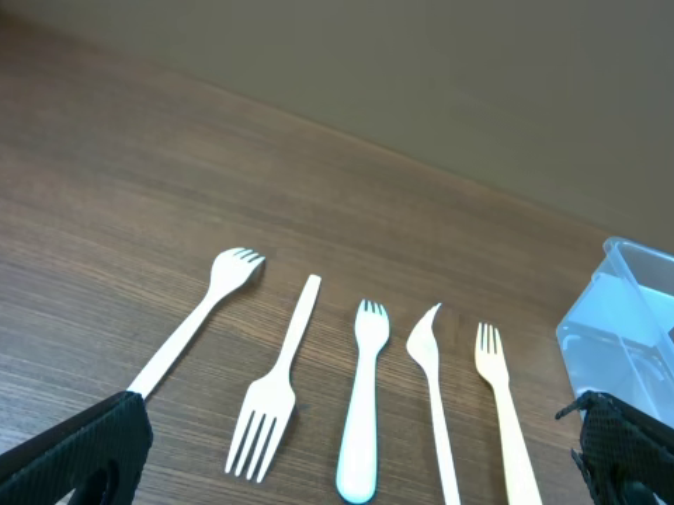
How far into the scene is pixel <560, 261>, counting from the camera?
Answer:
50.7 centimeters or so.
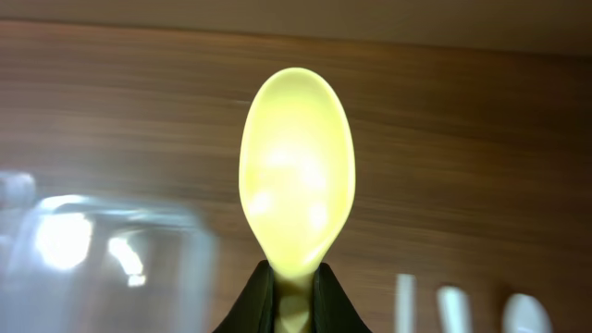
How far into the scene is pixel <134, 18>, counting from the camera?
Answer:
40.3 centimeters or so.
